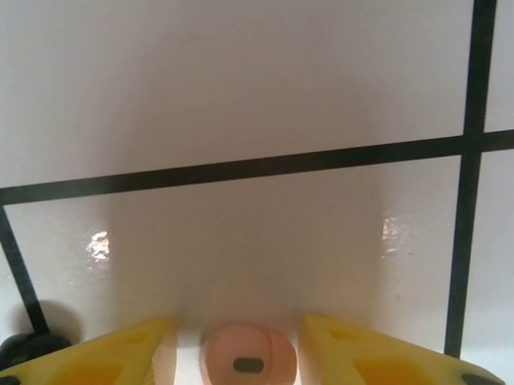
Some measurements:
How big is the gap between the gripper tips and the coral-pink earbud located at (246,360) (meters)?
0.009 m
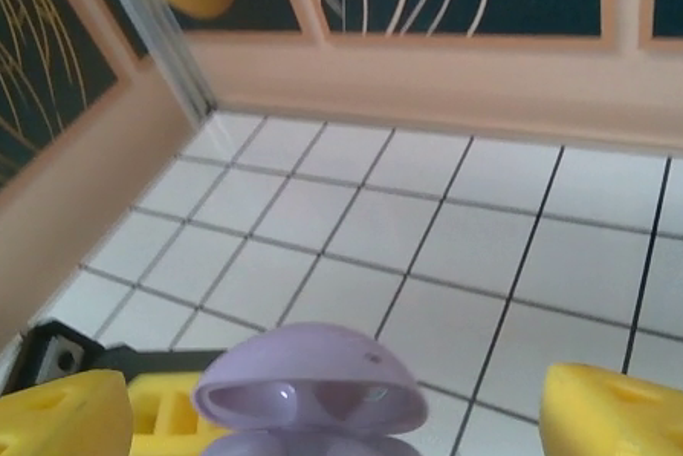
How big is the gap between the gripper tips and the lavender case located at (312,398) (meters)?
0.025 m
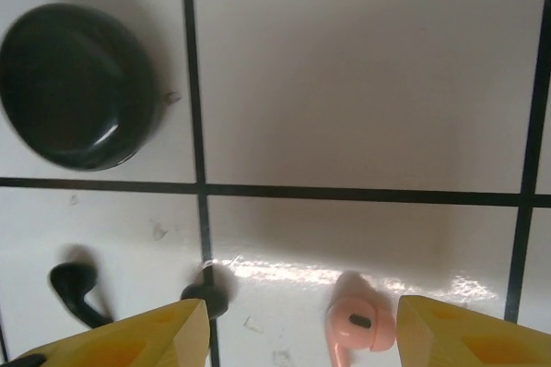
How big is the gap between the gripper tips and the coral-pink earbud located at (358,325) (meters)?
0.026 m
